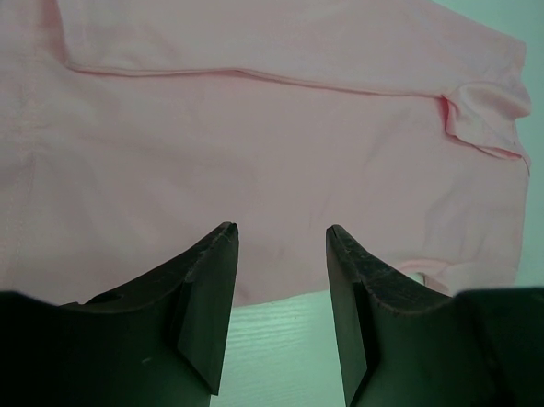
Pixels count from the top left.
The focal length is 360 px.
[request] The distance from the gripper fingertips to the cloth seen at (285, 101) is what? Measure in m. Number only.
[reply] 0.174
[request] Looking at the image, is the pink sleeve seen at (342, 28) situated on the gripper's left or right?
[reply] right
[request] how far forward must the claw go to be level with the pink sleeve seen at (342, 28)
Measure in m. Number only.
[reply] 0.252
